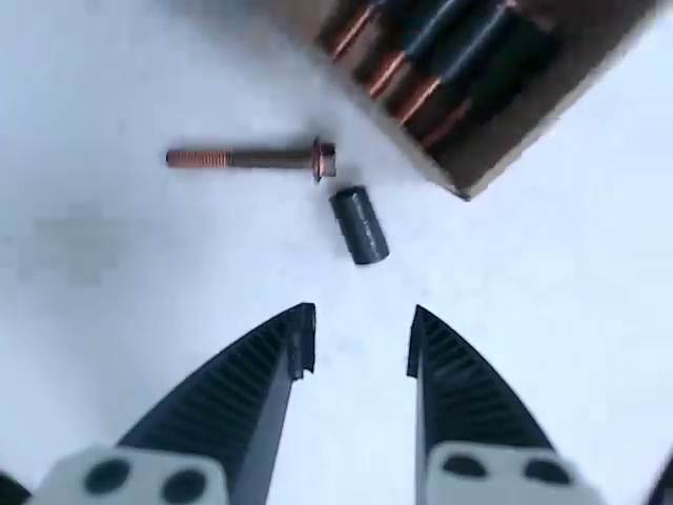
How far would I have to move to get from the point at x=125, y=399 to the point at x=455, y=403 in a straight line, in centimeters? 21.3 cm
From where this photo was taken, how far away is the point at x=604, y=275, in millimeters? 232 mm
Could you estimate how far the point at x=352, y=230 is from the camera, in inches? 8.4 in
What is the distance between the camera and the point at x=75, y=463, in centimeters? 7.5 cm
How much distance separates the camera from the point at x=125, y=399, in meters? 0.250 m
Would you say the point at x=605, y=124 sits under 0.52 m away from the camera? Yep
